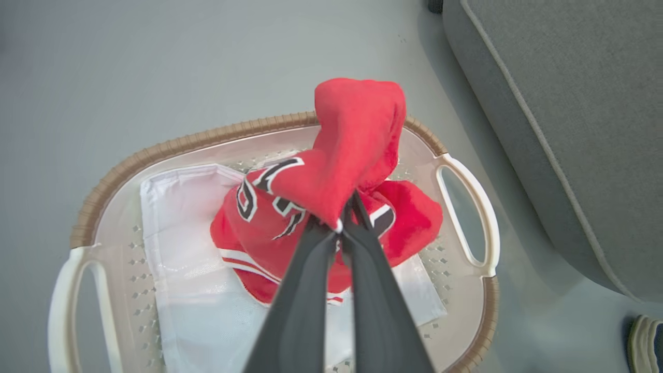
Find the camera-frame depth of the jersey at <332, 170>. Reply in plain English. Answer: That's 0.091 m.
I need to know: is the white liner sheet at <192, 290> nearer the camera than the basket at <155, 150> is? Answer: No.
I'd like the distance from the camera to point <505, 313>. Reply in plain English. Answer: 0.381 m, roughly.
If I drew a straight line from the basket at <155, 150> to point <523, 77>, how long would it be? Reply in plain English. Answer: roughly 0.420 m
